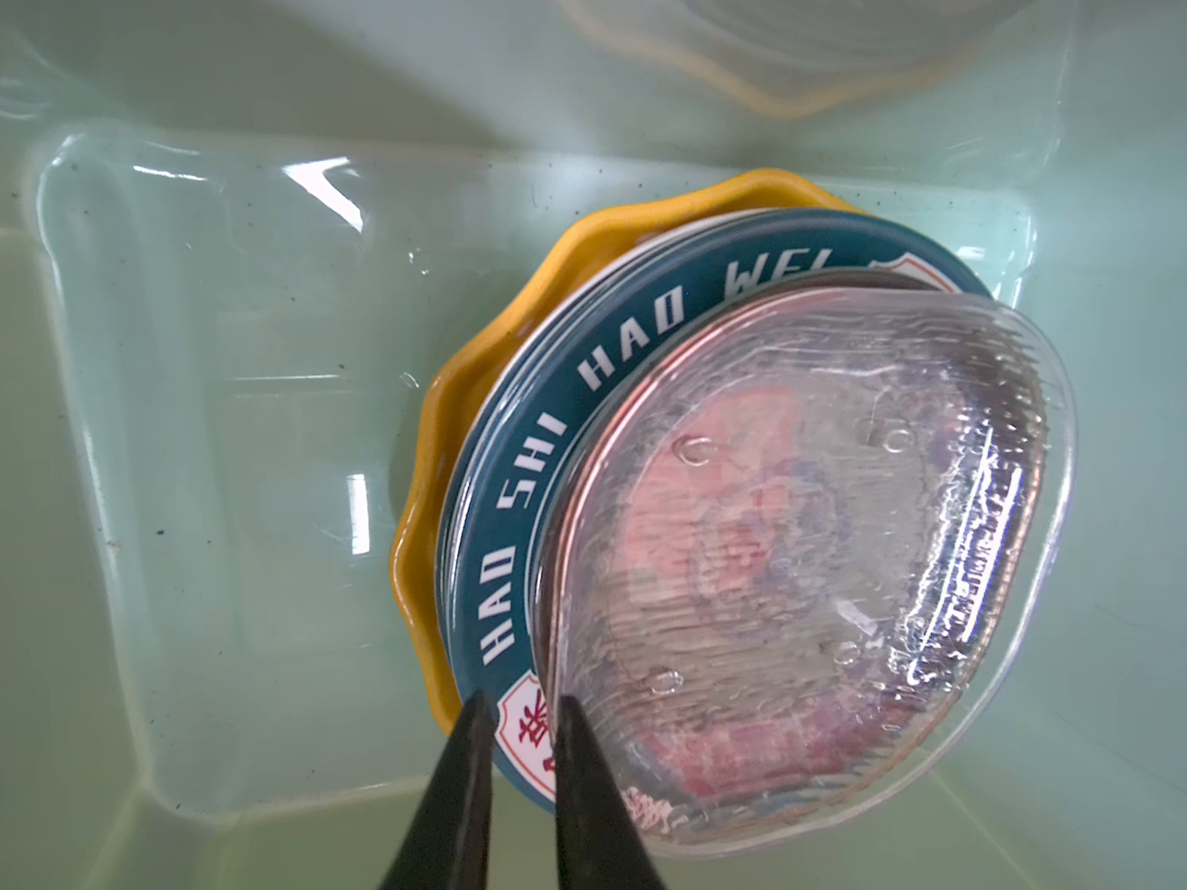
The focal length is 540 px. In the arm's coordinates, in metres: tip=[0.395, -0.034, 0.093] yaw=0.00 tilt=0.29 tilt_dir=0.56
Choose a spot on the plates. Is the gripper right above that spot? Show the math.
Plates: at (519, 478)
Going straight down, the gripper lands at: (476, 580)
Error right in the image ≈ 0.011 m
Error up in the image ≈ 0.024 m
Image right, in the arm's axes = (cos(yaw), sin(yaw)) = (cos(0.00), sin(0.00)) = (1.000, 0.000)
Image up, in the arm's axes = (-sin(yaw), cos(yaw)) = (0.000, 1.000)
Move = error right × image right + error up × image up = 0.011 × (1.000, 0.000) + 0.024 × (0.000, 1.000) = (0.011, 0.024) m
Target = tip + move = (0.395, -0.034) + (0.011, 0.024) = (0.406, -0.010) m
Length of the move = √(0.011² + 0.024²) = 0.026 m
Lined up (within 0.02 m)? 0.026 ≥ 0.02, so no
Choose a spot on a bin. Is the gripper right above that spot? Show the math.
Bin: at (17, 528)
Going straight down, the gripper lands at: (476, 580)
Error right in the image ≈ -0.103 m
Error up in the image ≈ 0.016 m
Image right, in the arm's axes = (cos(yaw), sin(yaw)) = (cos(0.00), sin(0.00)) = (1.000, 0.000)
Image up, in the arm's axes = (-sin(yaw), cos(yaw)) = (0.000, 1.000)
Move = error right × image right + error up × image up = -0.103 × (1.000, 0.000) + 0.016 × (0.000, 1.000) = (-0.103, 0.016) m
Target = tip + move = (0.395, -0.034) + (-0.103, 0.016) = (0.292, -0.018) m
Length of the move = √((-0.103)² + 0.016²) = 0.104 m
Lined up (within 0.02 m)? 0.104 ≥ 0.02, so no
